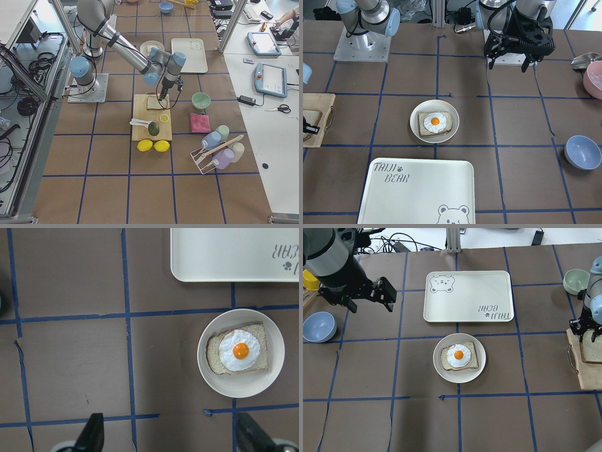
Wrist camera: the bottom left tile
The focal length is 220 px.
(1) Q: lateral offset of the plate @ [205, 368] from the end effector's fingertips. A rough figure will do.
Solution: Right: 11 cm
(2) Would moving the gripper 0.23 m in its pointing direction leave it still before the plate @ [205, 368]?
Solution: Yep
